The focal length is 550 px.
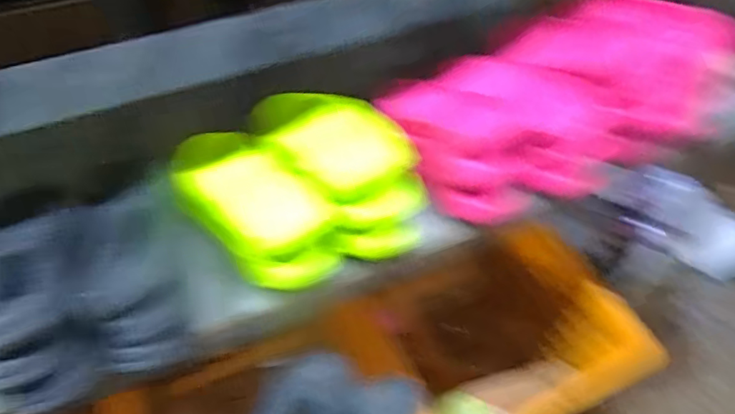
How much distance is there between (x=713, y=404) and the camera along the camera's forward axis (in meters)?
1.614

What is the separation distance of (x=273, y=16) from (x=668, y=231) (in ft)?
3.142

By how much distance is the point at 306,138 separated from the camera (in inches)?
27.98

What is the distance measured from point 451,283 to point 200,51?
35.81 inches

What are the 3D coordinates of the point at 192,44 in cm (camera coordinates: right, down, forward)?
(-37.3, -34.3, 115.5)

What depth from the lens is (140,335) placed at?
0.485 meters

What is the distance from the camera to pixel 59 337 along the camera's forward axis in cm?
46.0

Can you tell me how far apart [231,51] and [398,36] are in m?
0.378

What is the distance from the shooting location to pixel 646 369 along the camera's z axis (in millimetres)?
1011

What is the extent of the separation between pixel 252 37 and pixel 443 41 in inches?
16.20

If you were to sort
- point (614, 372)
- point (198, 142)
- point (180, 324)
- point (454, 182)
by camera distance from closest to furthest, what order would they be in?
point (180, 324) < point (454, 182) < point (198, 142) < point (614, 372)

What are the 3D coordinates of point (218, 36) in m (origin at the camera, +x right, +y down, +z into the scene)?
(-0.334, -0.378, 1.220)

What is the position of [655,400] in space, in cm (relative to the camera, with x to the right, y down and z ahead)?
(81.8, 55.1, 159.2)

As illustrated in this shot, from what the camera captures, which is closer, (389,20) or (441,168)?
(441,168)

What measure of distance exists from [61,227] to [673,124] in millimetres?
747

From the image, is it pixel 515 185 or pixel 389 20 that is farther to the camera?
pixel 389 20

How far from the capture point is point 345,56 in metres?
1.124

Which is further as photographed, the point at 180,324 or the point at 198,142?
the point at 198,142

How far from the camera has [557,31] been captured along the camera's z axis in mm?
812

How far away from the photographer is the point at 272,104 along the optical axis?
77.9 centimetres

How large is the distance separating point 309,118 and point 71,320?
0.394m

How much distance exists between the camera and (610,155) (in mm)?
701

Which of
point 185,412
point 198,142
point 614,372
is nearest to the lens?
point 198,142
